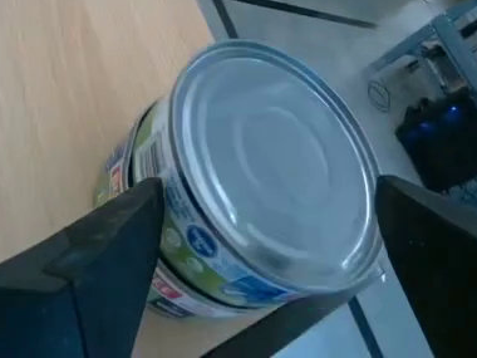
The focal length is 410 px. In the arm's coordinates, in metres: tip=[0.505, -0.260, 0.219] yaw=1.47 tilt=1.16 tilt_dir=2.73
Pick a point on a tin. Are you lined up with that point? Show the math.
Tin: pixel (252, 207)
Where the gripper would land if lowered straight down: (269, 202)
Error right in the image ≈ -0.006 m
Error up in the image ≈ -0.004 m
Image right, in the arm's axes = (cos(yaw), sin(yaw)) = (cos(1.47), sin(1.47)) = (0.101, 0.995)
Image up, in the arm's axes = (-sin(yaw), cos(yaw)) = (-0.995, 0.101)
Move = error right × image right + error up × image up = -0.006 × (0.101, 0.995) + (-0.004) × (-0.995, 0.101) = (0.003, -0.006) m
Goal = tip + move = (0.505, -0.260) + (0.003, -0.006) = (0.508, -0.266) m
Distance to move = √(0.003² + (-0.006)²) = 0.007 m
Lined up (within 0.02 m)? 0.007 < 0.02, so yes
